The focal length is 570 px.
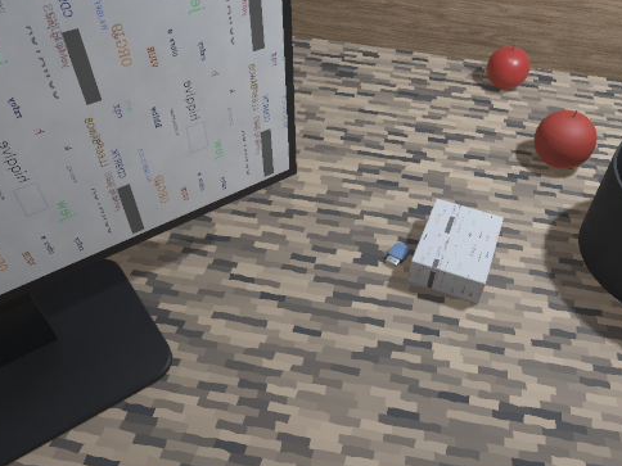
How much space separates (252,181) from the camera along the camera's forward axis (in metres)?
0.562

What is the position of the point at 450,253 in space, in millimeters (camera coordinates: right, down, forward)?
(149, 22, 595)

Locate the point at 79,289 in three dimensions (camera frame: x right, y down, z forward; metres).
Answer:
(-0.236, 0.058, 0.600)

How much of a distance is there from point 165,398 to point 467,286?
0.315 m

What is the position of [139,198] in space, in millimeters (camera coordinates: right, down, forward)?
(-145, -29, 496)

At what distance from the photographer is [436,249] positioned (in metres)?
0.599

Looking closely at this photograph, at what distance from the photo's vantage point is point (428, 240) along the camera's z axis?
608mm

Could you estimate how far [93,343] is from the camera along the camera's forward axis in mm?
556

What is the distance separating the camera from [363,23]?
120.6 cm

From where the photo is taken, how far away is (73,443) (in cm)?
50.0

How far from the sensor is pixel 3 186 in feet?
1.380

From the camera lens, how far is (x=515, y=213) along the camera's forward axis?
68.5 centimetres

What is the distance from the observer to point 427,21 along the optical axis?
1.168m

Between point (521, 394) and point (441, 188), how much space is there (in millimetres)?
288
